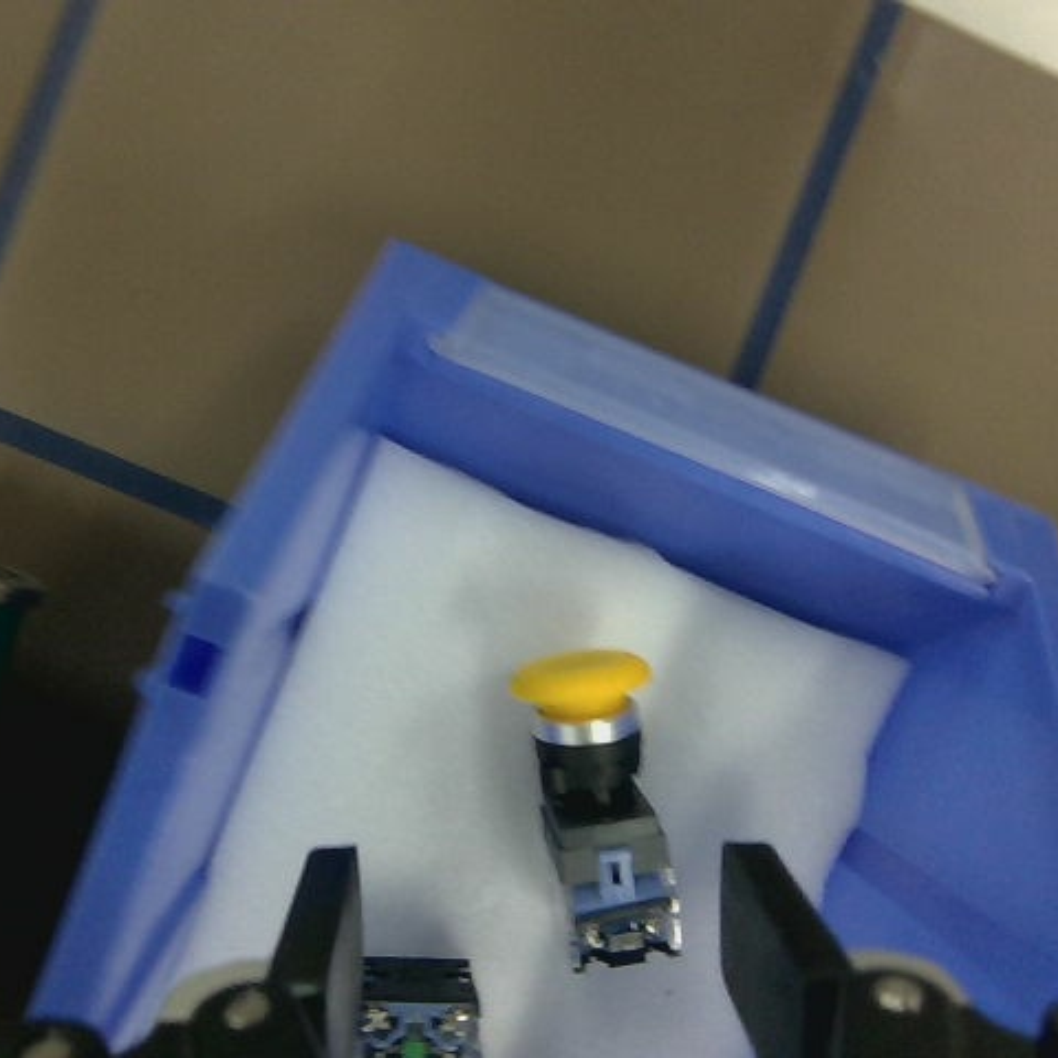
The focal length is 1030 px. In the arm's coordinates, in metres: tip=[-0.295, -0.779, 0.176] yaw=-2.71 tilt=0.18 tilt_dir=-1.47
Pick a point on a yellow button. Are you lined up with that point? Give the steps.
Yellow button: at (585, 768)
Going straight down, the gripper lands at: (478, 754)
Gap right in the image: about 0.026 m
Gap up in the image: about 0.001 m
Image right, in the arm's axes = (cos(yaw), sin(yaw)) = (cos(-2.71), sin(-2.71)) = (-0.908, -0.418)
Image up, in the arm's axes = (-sin(yaw), cos(yaw)) = (0.418, -0.908)
Move = gap right * image right + gap up * image up = 0.026 * (-0.908, -0.418) + 0.001 * (0.418, -0.908) = (-0.023, -0.012) m
Target = tip + move = (-0.295, -0.779) + (-0.023, -0.012) = (-0.318, -0.791) m
Distance to move = sqrt((-0.023)^2 + (-0.012)^2) = 0.026 m
Lined up (within 0.02 m)? 0.026 >= 0.02, so no
